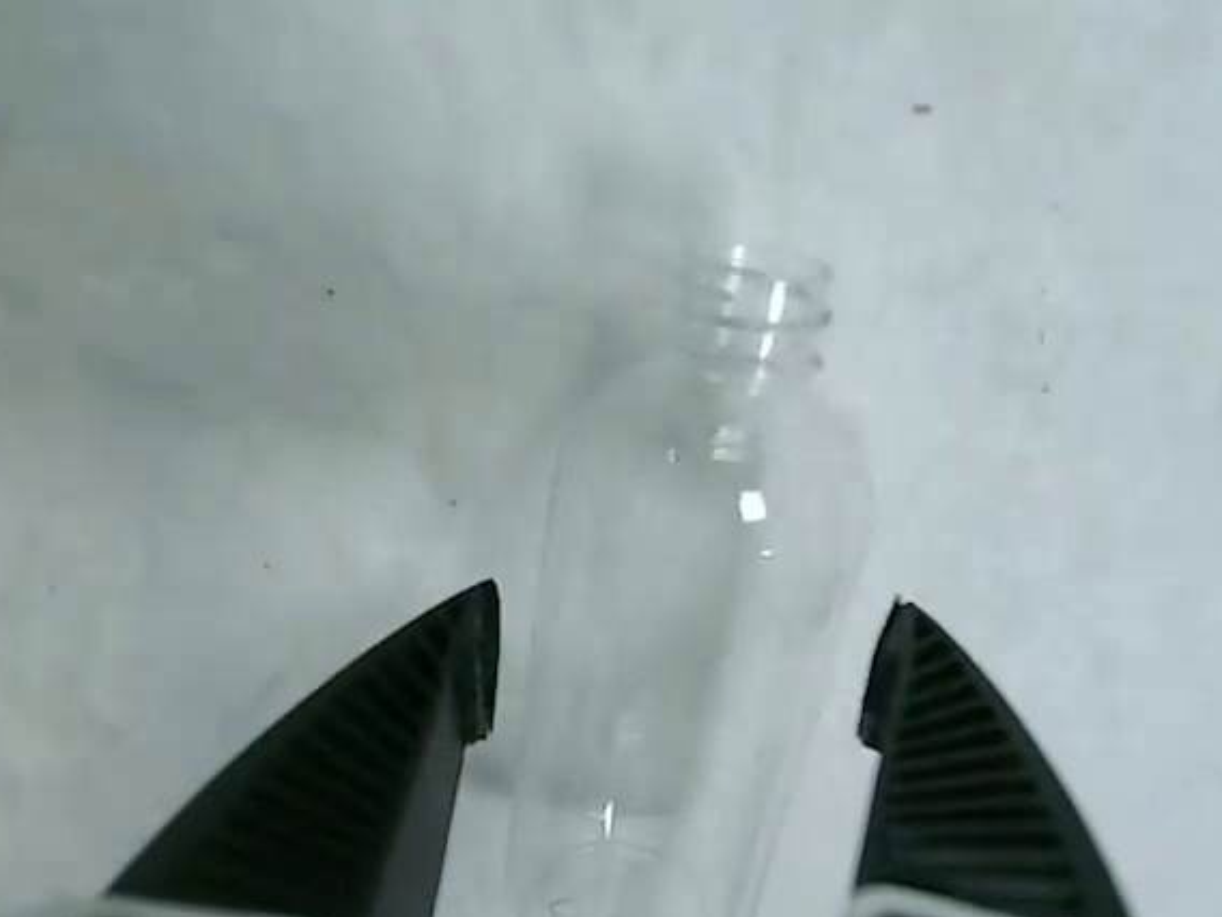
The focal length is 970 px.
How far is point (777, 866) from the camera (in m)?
0.187
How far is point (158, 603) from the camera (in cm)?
16.8
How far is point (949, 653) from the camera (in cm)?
11.9
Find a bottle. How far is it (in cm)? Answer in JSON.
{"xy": [711, 496], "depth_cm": 15.4}
